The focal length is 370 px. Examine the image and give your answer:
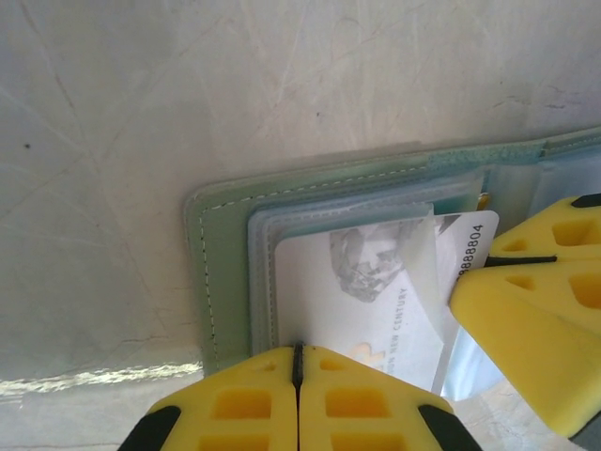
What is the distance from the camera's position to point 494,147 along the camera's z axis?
0.326 ft

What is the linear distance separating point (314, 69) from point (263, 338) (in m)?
0.061

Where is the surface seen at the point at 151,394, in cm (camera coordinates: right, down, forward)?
(-3.5, 4.0, 8.8)

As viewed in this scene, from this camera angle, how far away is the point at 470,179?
100 mm

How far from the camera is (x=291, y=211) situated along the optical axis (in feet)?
0.255

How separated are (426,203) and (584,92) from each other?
0.220 ft

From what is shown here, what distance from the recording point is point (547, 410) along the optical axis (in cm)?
8.3

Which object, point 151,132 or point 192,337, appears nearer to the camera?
point 151,132

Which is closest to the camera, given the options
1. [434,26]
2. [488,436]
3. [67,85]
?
[67,85]

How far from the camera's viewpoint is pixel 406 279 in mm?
95

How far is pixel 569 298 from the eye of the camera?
78 mm

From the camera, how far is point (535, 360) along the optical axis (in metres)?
0.083

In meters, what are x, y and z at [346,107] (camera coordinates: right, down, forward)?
(0.011, -0.025, 0.076)

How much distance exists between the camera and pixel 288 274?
0.268ft

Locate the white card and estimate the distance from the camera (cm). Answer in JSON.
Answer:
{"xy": [377, 310], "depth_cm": 9.6}

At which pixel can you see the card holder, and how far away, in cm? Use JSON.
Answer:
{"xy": [225, 272], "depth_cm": 8.0}

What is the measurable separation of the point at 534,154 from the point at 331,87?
74 millimetres

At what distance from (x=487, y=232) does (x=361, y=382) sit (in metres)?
0.051

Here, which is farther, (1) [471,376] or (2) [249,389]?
(1) [471,376]
